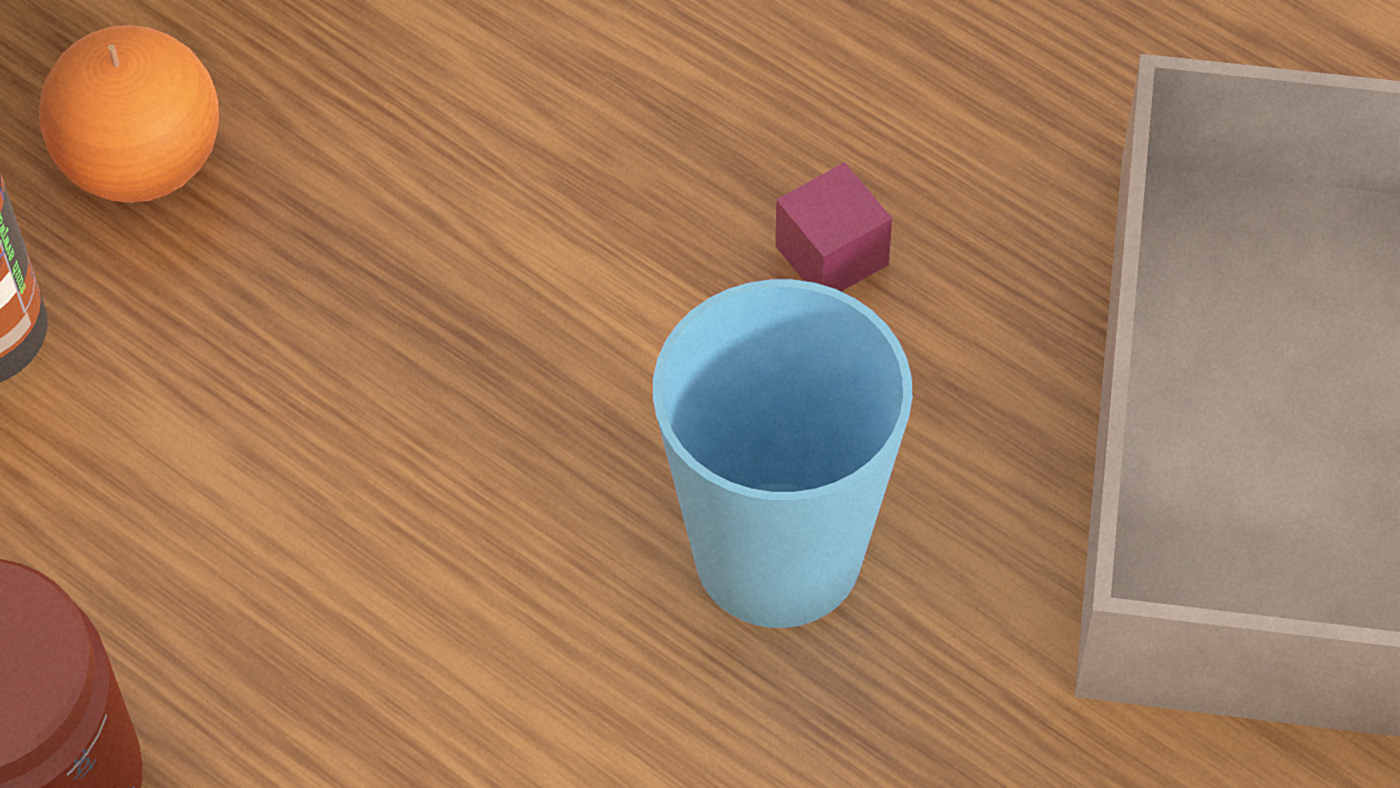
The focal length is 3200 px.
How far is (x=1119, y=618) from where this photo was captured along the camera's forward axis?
3.454 ft

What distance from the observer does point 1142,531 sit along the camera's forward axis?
1136 millimetres

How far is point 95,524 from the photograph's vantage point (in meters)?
1.15

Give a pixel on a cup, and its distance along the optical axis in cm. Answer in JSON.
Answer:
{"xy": [781, 427], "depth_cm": 112.1}

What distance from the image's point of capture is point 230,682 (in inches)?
43.75

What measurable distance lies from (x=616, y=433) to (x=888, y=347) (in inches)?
5.82

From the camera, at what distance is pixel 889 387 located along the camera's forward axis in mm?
1060

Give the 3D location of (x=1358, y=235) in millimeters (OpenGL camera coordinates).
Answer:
(247, 59, -1202)

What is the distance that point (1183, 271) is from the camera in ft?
3.92

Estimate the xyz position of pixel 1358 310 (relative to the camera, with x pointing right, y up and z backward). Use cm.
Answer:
(24.4, 3.1, -118.4)

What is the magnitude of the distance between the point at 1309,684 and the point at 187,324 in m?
0.43

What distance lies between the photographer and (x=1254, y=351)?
1175 mm

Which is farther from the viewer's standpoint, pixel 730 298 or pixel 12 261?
pixel 12 261

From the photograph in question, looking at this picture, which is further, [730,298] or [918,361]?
[918,361]

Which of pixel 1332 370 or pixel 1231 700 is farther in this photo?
pixel 1332 370

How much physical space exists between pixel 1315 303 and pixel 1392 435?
0.201 ft

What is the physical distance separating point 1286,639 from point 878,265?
0.23 m

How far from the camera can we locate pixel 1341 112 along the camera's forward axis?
3.852 ft
